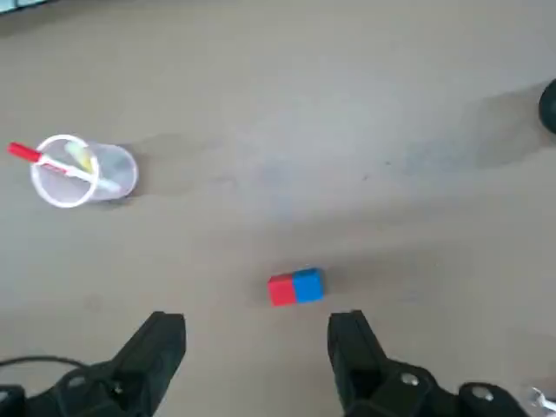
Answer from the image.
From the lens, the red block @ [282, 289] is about 18.1 inches away.
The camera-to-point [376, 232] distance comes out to 18.5 inches.
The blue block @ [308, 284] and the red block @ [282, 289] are 1.4 inches apart.
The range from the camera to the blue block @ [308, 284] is 18.0 inches.
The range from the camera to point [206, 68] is 18.9 inches.
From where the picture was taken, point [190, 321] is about 20.5 inches away.
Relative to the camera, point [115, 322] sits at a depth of 21.2 inches.
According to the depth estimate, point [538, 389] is 18.3 inches from the camera.
